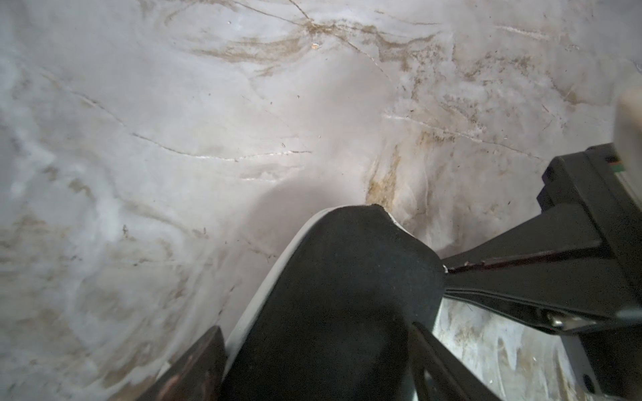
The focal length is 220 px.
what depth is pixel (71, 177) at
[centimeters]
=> Estimated at 11.1 cm.
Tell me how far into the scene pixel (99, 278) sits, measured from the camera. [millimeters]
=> Approximately 106 mm.
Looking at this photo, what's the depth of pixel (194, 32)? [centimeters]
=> About 14.0 cm from the camera.
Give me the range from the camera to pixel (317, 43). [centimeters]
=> Pixel (317, 43) sits about 16.0 cm away.
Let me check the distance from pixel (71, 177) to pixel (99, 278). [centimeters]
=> Roughly 4.9 cm.
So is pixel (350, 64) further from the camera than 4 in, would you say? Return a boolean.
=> true
